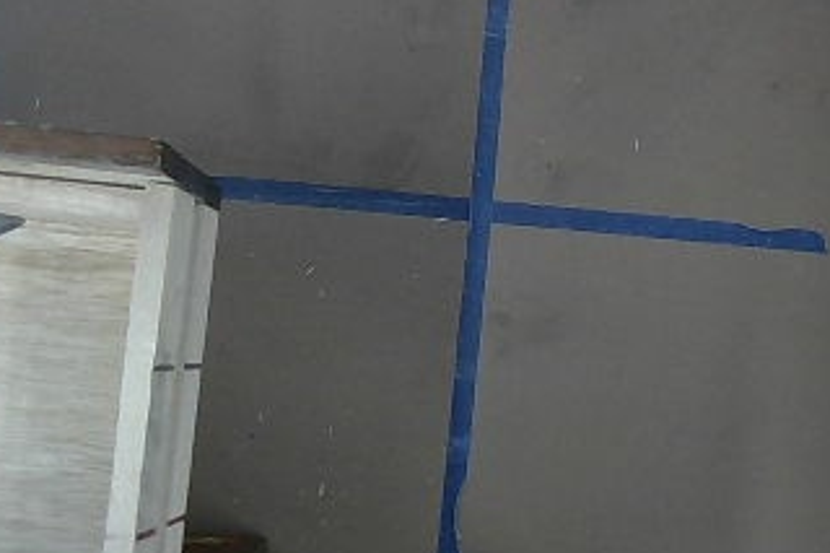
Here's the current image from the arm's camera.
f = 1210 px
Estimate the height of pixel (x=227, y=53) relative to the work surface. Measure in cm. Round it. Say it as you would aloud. Zero centimetres
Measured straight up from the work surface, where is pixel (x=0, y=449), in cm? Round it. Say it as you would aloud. Twelve centimetres
